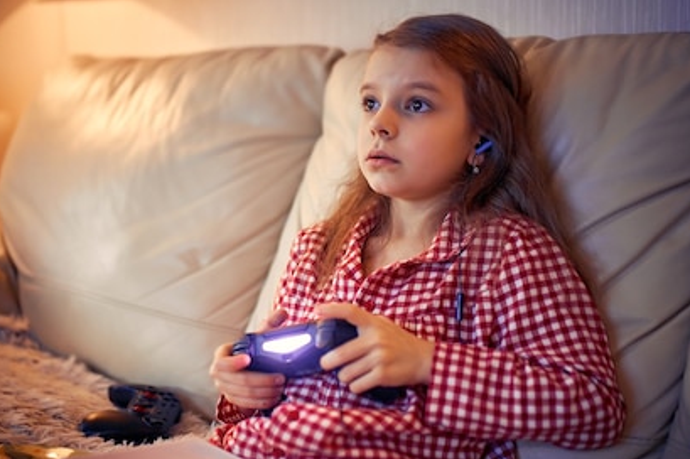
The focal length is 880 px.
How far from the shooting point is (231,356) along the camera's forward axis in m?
1.13

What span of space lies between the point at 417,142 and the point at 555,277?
243 mm

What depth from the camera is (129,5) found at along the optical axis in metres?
2.36

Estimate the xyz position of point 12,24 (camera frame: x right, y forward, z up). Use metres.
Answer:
(-1.07, 2.78, 0.66)

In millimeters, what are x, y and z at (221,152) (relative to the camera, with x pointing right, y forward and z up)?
(-225, 1603, 140)

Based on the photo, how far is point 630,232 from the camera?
3.68ft

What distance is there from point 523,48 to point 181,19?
45.8 inches

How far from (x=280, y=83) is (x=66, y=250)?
22.1 inches

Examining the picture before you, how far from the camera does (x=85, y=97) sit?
1924 mm

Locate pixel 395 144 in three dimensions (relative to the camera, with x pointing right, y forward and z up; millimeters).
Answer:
(65, 1151, 110)

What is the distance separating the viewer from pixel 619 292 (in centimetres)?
111

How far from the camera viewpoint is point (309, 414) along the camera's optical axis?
3.40 ft

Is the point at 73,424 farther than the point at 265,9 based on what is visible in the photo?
No

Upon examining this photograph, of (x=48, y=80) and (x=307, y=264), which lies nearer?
(x=307, y=264)

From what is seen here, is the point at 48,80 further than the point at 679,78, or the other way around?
the point at 48,80

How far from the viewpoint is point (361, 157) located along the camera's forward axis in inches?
47.5

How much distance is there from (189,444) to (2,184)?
3.80 feet

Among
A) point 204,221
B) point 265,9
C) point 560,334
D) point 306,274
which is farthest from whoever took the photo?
point 265,9

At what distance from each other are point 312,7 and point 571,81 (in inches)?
32.1

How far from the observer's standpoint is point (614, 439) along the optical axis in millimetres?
1045

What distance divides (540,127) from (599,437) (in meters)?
0.42

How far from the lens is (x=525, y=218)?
1138 mm

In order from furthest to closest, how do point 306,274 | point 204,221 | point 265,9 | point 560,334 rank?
point 265,9 > point 204,221 > point 306,274 > point 560,334
